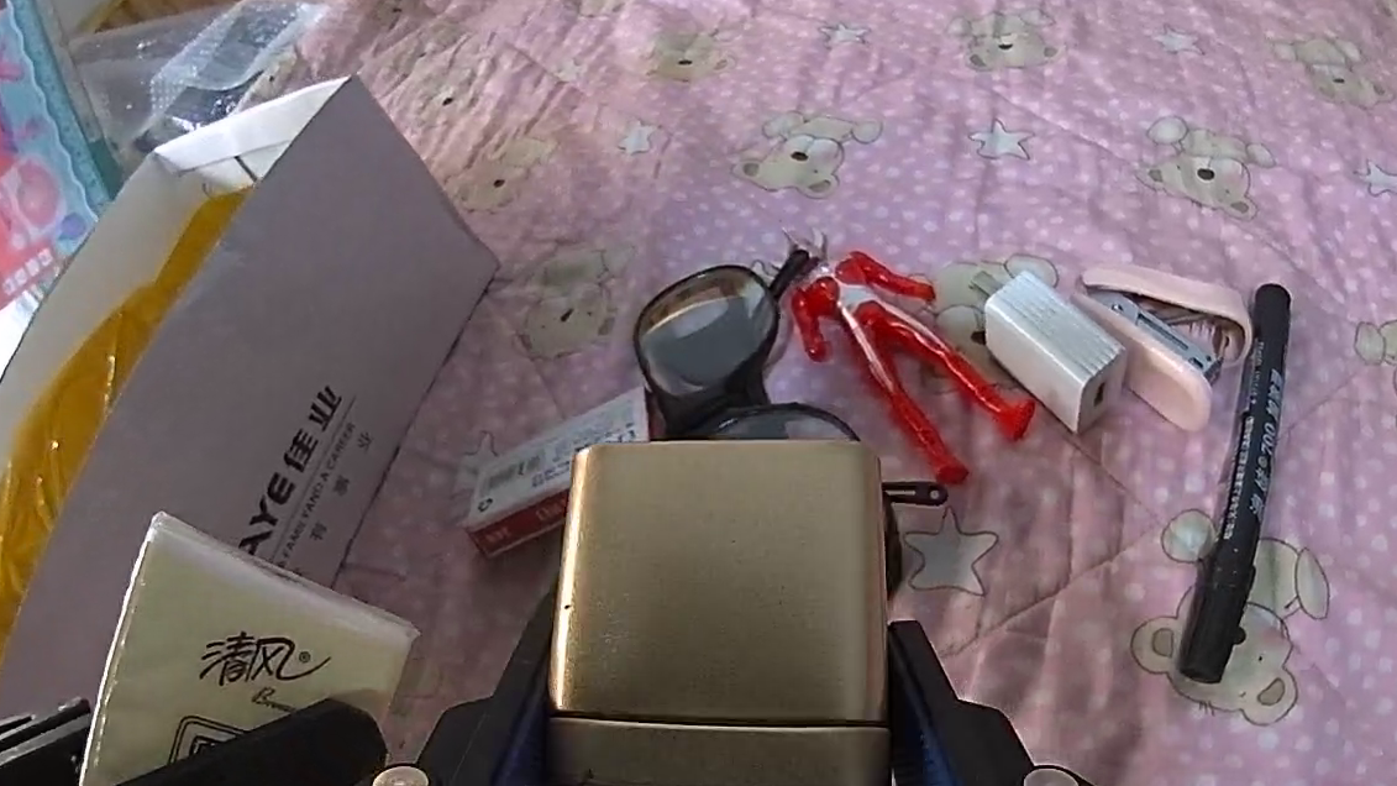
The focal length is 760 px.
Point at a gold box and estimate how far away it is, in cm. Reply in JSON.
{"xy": [717, 656], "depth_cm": 9.8}
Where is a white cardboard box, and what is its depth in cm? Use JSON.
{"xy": [271, 399], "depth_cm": 24.5}
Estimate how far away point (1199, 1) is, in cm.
30.0
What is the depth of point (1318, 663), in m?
0.156
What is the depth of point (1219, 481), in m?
0.194
